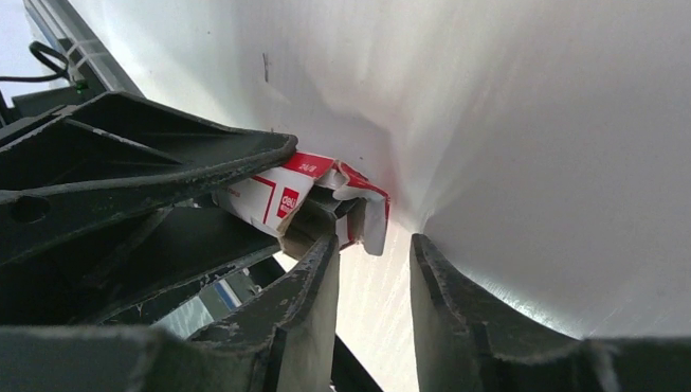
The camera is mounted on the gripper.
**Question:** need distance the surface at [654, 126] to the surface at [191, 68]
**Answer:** 23.1 cm

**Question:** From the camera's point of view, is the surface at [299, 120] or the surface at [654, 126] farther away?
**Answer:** the surface at [299, 120]

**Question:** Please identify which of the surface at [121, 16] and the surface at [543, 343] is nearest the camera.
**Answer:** the surface at [543, 343]

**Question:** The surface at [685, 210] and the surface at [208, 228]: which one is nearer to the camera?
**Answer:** the surface at [685, 210]

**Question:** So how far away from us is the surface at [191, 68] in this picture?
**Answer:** 25.4 cm

